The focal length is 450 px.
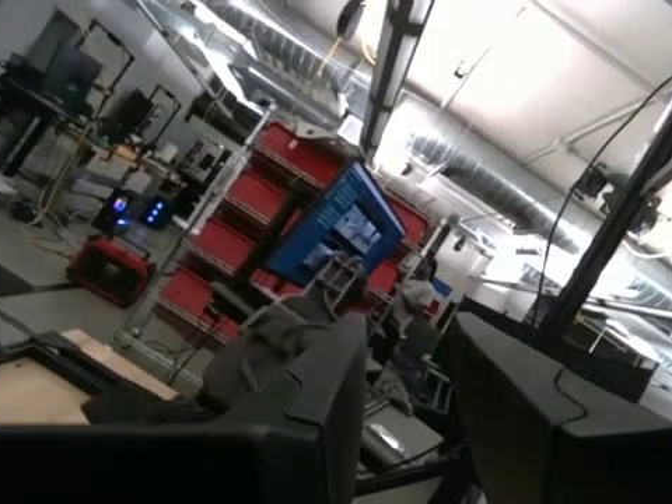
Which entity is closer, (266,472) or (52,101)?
(266,472)

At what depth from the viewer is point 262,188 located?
2.86 m

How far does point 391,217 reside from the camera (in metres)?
1.75

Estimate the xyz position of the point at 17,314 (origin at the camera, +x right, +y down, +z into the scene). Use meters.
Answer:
(-1.792, 0.353, 2.644)

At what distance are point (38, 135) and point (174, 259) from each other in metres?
2.39

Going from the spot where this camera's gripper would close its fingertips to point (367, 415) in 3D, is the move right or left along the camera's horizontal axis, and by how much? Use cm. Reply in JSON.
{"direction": "right", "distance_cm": 7.6}

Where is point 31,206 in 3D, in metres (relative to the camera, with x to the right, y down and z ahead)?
(-2.697, -0.403, 4.167)

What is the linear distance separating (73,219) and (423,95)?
3.75 metres

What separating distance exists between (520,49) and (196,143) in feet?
11.74

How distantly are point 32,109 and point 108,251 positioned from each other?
1.49m

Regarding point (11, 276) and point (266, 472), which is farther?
point (11, 276)

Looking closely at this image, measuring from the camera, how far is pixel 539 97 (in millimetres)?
3346

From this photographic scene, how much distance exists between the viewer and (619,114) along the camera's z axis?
301.2 centimetres

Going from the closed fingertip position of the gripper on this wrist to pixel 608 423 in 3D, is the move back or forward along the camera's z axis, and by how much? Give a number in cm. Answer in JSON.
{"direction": "back", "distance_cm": 5.4}

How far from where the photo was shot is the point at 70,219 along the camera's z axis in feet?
15.45

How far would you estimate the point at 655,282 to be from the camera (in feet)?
13.85

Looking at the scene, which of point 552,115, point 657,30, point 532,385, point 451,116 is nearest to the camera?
point 532,385

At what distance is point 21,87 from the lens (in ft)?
12.54

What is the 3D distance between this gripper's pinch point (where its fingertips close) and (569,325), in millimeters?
817

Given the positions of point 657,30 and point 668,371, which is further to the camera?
point 668,371

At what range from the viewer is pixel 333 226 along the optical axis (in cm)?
148.6

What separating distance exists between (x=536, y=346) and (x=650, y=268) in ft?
14.41

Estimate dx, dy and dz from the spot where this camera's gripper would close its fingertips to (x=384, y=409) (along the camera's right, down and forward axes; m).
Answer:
(0.144, 0.498, 1.368)

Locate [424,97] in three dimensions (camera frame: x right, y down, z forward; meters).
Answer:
(0.846, -1.461, 4.250)

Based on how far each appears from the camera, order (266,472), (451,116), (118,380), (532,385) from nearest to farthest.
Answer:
(266,472)
(532,385)
(118,380)
(451,116)

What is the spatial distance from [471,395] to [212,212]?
2933 mm

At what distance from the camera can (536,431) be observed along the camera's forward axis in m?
0.06
